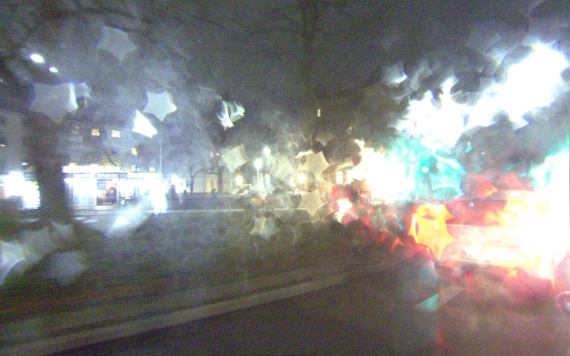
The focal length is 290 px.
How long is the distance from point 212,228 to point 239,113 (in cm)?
299

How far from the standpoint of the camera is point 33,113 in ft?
16.7

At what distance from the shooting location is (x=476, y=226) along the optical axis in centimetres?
434

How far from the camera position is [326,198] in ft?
66.1

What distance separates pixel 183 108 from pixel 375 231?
5772mm

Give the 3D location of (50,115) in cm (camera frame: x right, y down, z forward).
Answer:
(-426, -111, 524)

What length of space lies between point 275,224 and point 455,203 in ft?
13.1

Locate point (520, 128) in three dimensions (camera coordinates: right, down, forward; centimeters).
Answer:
(3294, -709, 4131)

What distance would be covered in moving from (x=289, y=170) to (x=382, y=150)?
1767cm

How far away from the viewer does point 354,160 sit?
95.9 feet

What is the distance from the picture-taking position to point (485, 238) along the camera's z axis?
4256 mm

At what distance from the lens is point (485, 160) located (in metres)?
44.6

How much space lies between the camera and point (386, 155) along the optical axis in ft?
145

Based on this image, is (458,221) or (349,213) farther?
(349,213)

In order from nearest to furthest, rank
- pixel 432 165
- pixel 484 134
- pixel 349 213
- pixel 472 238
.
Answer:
pixel 472 238, pixel 349 213, pixel 432 165, pixel 484 134

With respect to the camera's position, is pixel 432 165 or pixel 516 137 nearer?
pixel 432 165

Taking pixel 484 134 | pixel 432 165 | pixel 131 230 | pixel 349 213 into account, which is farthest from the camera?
pixel 484 134

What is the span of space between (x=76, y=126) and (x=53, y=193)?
186ft

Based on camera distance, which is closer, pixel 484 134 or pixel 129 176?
pixel 129 176

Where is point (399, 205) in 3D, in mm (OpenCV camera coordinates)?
(3564, 767, 9247)

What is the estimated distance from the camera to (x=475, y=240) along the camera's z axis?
4.33 m

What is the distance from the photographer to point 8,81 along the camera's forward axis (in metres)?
5.11

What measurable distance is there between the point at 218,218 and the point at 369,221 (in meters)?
4.03
